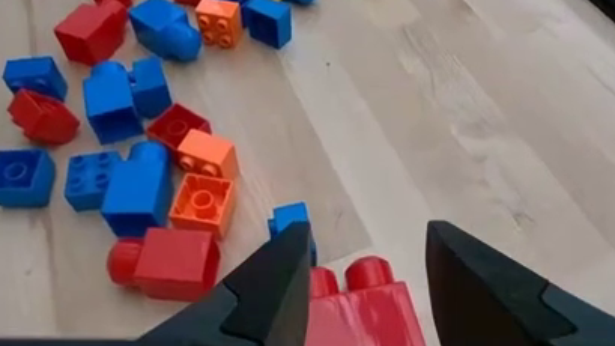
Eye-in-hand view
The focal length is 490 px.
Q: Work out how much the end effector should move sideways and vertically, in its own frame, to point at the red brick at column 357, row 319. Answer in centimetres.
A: 0.8 cm to the right; 11.2 cm down
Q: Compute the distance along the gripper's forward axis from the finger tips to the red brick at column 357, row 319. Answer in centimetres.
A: 10.9 cm
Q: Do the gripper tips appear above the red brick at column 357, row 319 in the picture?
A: yes
